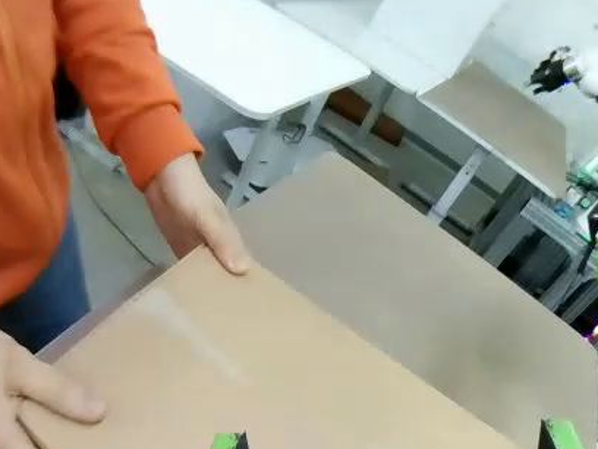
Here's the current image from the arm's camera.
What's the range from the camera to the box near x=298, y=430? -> About 0.350 m.
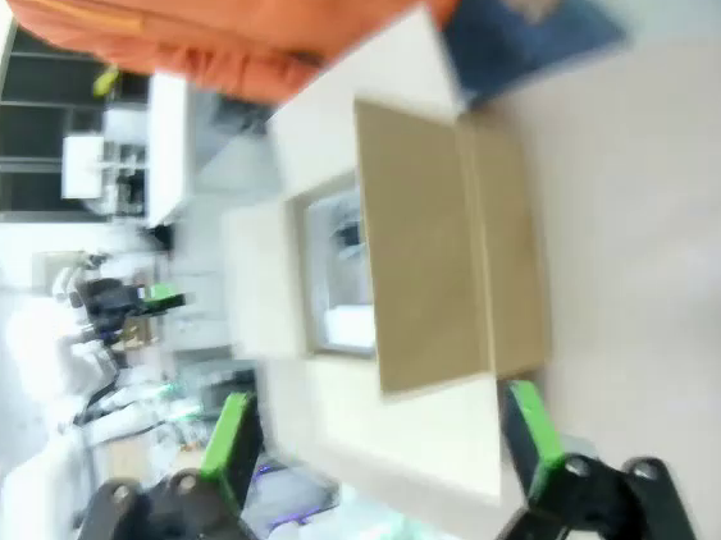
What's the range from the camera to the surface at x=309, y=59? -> About 0.608 m.
